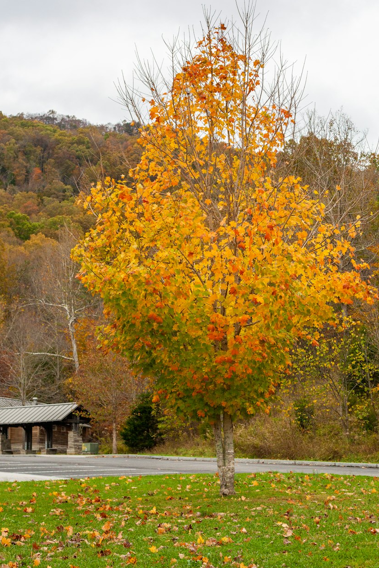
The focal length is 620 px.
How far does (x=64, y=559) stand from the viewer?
6211 millimetres

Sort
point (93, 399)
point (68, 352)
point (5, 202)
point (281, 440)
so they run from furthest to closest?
point (5, 202) → point (68, 352) → point (93, 399) → point (281, 440)

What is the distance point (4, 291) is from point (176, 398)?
50612 millimetres

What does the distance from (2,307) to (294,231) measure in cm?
4505

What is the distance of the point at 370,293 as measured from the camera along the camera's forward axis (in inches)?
376

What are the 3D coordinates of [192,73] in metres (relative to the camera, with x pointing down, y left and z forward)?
(-3.27, -0.05, 9.56)

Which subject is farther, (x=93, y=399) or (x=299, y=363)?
(x=93, y=399)

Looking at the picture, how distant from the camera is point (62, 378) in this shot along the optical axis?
48.7m

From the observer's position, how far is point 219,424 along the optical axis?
401 inches

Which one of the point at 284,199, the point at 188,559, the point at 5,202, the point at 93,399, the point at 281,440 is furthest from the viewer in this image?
the point at 5,202

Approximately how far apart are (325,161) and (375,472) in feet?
54.9

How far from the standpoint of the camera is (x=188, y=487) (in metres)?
11.9

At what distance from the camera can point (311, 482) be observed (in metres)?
11.9

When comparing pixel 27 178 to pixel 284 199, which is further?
pixel 27 178

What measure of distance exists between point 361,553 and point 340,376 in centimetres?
1685

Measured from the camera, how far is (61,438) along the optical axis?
39.2m

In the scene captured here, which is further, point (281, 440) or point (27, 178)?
point (27, 178)

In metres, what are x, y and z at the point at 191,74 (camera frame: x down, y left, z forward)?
(-3.25, -0.03, 9.55)

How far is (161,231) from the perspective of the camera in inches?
347

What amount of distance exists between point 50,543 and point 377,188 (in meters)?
30.4

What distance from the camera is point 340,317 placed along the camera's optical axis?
2494 cm

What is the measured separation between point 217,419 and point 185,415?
0.53m

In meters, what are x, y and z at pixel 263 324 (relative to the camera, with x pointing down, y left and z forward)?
(0.56, -1.01, 8.48)
